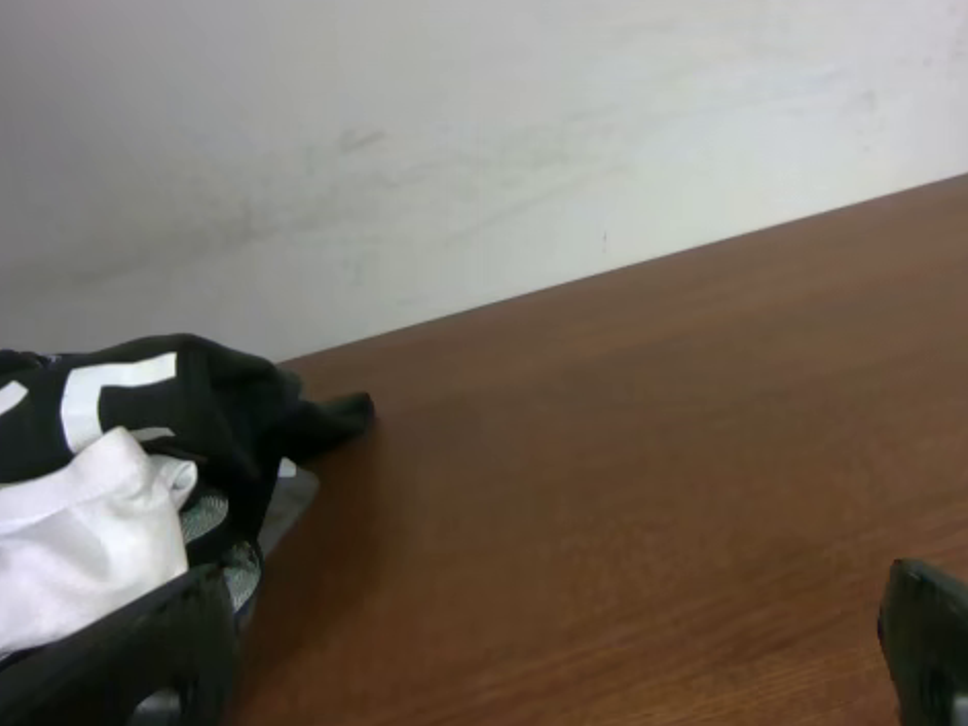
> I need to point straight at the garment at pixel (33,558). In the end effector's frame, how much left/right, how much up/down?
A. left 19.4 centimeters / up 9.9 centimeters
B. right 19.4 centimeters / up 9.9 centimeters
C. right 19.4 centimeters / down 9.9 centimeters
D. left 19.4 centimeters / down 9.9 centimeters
D. left 19.4 centimeters / down 9.9 centimeters
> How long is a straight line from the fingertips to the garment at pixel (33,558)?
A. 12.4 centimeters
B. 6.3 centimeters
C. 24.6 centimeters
C. 24.6 centimeters
